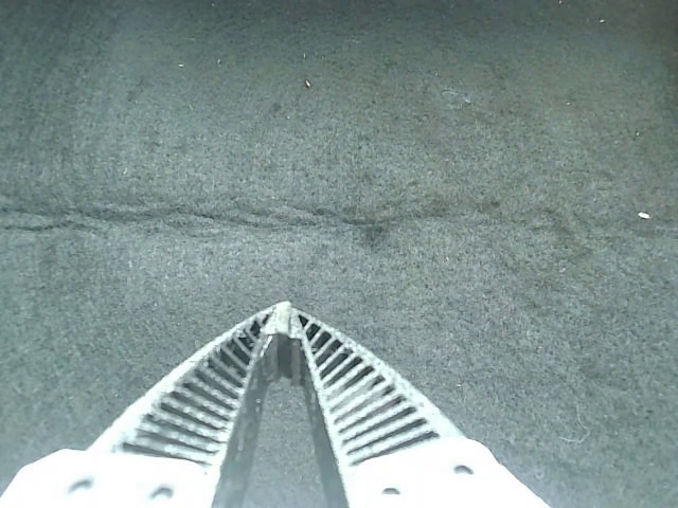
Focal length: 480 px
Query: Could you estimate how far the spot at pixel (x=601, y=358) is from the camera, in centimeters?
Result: about 17.8 centimeters
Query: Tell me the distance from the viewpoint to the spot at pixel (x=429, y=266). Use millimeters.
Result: about 187 millimeters
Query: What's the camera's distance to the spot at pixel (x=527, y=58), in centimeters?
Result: about 23.8 centimeters
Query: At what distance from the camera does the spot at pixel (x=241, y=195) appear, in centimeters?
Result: about 19.2 centimeters
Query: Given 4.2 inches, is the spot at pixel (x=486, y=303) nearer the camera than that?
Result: nope
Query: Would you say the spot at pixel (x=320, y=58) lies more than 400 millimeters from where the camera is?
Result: nope
